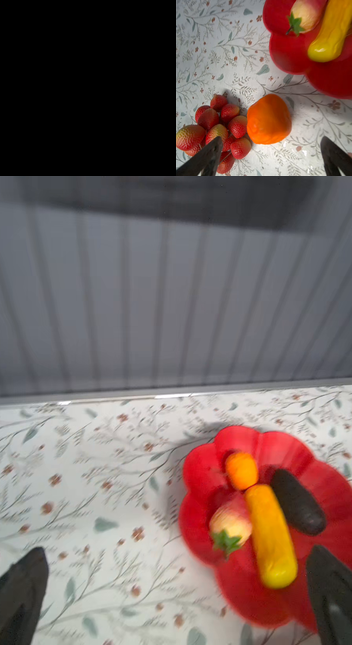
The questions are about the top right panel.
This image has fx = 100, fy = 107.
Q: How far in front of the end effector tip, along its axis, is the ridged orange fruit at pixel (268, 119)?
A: Close to 3.8 cm.
